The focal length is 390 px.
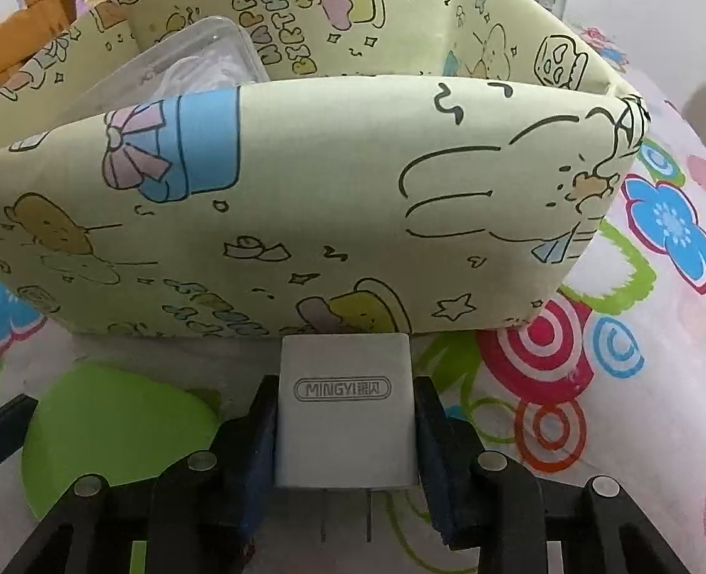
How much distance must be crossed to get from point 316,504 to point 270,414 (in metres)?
0.038

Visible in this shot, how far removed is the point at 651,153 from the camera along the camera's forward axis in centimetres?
19.9

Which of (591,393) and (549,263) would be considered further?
(591,393)

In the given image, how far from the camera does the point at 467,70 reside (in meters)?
0.145

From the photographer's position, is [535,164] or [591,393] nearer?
[535,164]

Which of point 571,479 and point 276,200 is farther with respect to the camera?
point 571,479

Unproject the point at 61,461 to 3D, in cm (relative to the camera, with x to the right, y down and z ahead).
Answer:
(-10.6, 6.4, 10.1)

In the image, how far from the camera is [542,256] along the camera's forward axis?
0.306ft

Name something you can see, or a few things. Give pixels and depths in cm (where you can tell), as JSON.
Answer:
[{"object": "green case", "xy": [117, 425], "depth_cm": 10.7}, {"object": "white charger", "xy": [342, 381], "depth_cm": 10.5}, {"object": "clear plastic container", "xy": [186, 67]}, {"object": "box", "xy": [286, 211], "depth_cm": 7.4}]

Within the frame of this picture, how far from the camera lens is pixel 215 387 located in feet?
0.423

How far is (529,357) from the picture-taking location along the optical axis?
131 millimetres

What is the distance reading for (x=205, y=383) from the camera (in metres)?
0.130

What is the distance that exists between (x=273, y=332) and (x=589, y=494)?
0.339 ft

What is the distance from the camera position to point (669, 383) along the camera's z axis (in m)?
0.119

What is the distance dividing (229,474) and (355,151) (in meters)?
0.069

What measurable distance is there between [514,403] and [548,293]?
4.1 cm

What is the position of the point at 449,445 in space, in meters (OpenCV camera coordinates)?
(0.023, 0.037, 0.084)

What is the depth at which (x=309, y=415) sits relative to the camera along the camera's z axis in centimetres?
10.0
